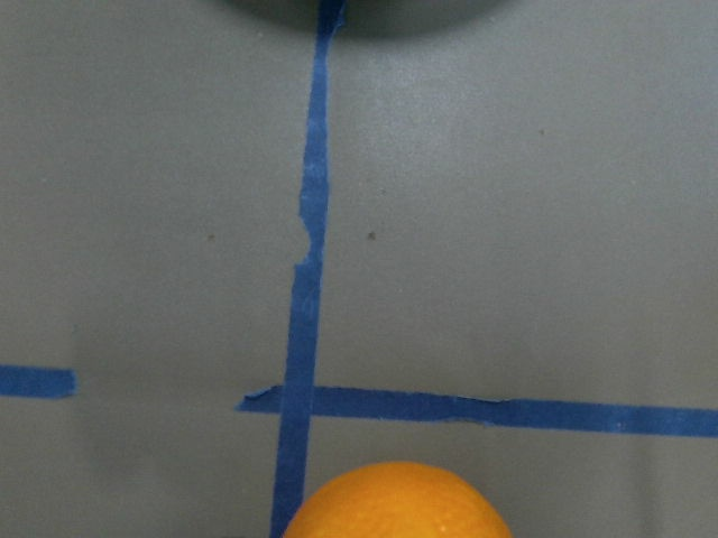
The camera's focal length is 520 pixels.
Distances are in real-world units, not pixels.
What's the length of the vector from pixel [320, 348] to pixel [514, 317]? around 2.7 inches
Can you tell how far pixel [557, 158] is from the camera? around 7.4 inches
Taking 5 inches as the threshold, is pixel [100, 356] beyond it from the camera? yes
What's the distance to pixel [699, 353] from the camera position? around 7.3 inches
